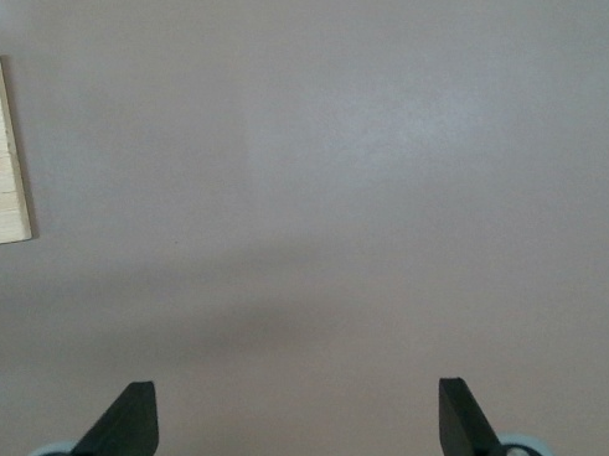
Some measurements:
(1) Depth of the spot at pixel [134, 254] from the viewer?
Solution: Seen from the camera, the spot at pixel [134, 254] lies at a depth of 63.7 cm.
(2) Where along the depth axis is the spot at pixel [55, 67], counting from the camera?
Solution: Along the camera's viewing axis, the spot at pixel [55, 67] is 61.8 cm out.
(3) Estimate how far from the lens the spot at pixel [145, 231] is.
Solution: The spot at pixel [145, 231] sits 63.4 cm from the camera.
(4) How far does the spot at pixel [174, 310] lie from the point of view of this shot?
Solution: Along the camera's viewing axis, the spot at pixel [174, 310] is 64.2 cm out.
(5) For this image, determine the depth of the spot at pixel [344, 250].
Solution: The camera's distance to the spot at pixel [344, 250] comes out to 62.3 cm.
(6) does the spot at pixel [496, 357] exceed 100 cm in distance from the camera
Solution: no
